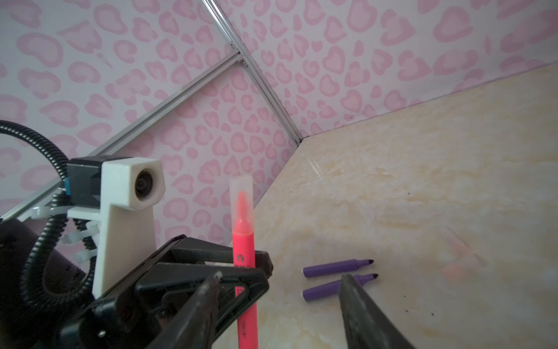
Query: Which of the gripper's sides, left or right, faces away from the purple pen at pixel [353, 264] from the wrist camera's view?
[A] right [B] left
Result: [B]
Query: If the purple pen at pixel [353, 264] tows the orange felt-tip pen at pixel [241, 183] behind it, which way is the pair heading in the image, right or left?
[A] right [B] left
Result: [A]
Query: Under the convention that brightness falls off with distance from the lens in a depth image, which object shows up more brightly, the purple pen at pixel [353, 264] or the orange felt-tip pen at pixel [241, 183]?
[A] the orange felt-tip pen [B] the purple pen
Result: [A]
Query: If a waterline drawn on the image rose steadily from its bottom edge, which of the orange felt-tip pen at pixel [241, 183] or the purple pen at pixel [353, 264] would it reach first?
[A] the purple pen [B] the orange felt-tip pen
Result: [A]
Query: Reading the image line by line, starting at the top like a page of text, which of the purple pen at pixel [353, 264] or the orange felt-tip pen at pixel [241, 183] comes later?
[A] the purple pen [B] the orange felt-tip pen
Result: [A]
